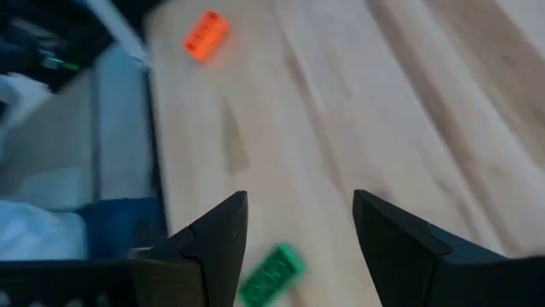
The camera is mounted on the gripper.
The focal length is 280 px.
The gripper's remaining advance to be level with the green studded plastic brick at 273,277 is 10 cm.
Using the gripper's own axes, the move from the fingertips to the orange-red block at 209,33 is 10 cm to the left, 8 cm up and 30 cm forward.
Aligning the fingers with the green studded plastic brick at 273,277, as seen in the wrist camera, takes a vertical move of 13 cm down.
